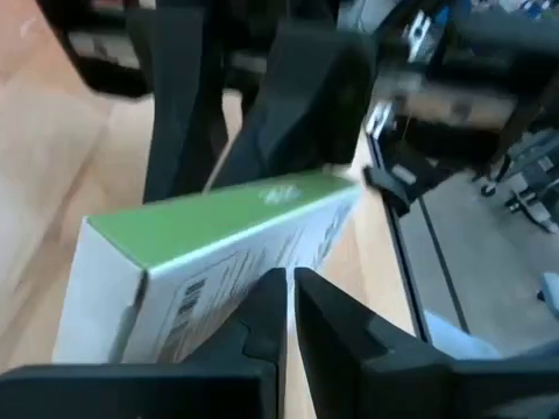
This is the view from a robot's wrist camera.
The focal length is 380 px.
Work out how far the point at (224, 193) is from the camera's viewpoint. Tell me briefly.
Roughly 91 mm from the viewpoint.
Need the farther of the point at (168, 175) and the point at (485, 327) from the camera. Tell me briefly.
The point at (485, 327) is further.
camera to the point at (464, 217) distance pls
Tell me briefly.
3140 mm, roughly.
